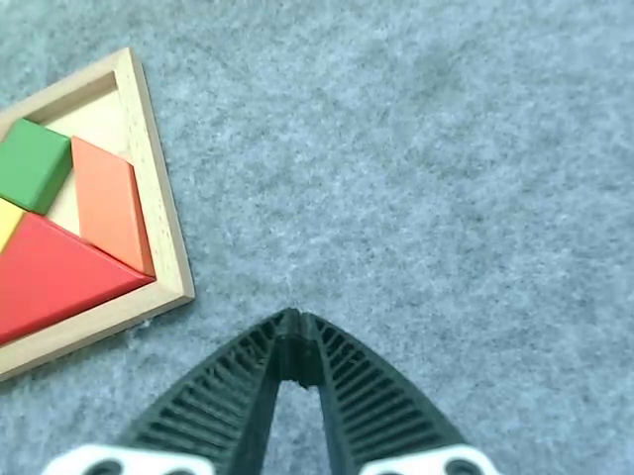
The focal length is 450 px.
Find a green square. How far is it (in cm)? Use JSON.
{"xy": [36, 162], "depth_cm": 19.1}
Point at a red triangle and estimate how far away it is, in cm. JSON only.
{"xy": [55, 276], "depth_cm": 17.4}
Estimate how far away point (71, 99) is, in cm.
20.3
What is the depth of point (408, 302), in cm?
14.7
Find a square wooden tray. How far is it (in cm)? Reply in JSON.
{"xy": [100, 104], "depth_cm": 20.3}
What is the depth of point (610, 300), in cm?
13.2
